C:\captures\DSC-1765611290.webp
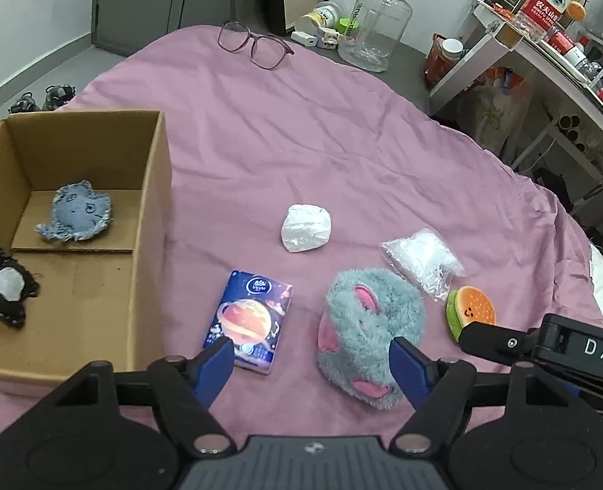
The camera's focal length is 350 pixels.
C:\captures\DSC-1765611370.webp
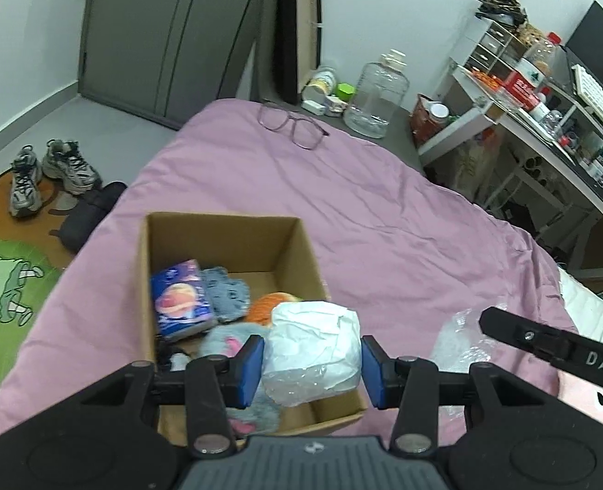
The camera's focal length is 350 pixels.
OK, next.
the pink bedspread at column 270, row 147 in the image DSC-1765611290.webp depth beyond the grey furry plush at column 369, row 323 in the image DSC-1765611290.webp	0.159 meters
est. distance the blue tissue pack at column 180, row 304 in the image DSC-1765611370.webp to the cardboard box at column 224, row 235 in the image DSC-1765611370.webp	0.079 meters
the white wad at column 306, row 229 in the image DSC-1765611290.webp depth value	0.307 meters
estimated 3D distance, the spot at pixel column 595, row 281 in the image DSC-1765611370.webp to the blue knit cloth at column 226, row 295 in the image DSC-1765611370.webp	1.382 meters
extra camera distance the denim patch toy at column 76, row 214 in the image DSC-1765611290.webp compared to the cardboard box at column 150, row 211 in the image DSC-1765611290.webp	0.037 meters
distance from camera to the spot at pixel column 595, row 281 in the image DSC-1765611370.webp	0.976 meters
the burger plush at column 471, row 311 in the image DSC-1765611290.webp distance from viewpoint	0.286 meters
